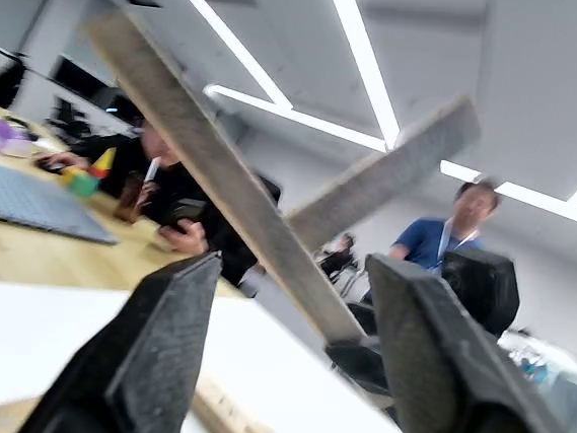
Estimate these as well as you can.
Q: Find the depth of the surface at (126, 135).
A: 103.1 centimeters.
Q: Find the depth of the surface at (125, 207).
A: 80.7 centimeters.
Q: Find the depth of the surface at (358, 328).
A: 15.7 centimeters.
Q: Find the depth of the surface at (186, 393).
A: 7.0 centimeters.
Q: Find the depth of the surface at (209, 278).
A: 8.7 centimeters.
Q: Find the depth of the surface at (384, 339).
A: 8.5 centimeters.
